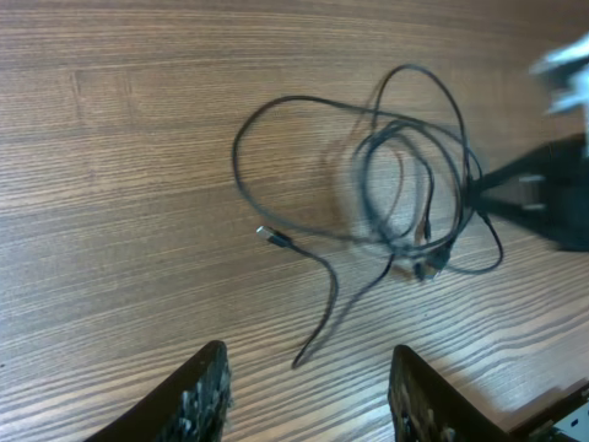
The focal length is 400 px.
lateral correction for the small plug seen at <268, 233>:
4.1 cm to the left.
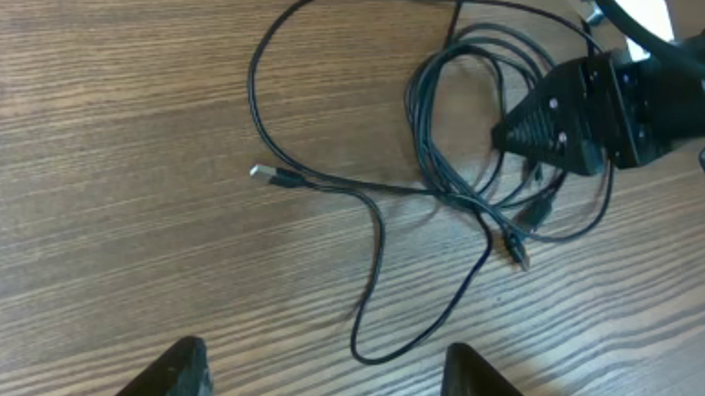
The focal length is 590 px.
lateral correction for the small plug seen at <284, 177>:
2.9 cm to the left.
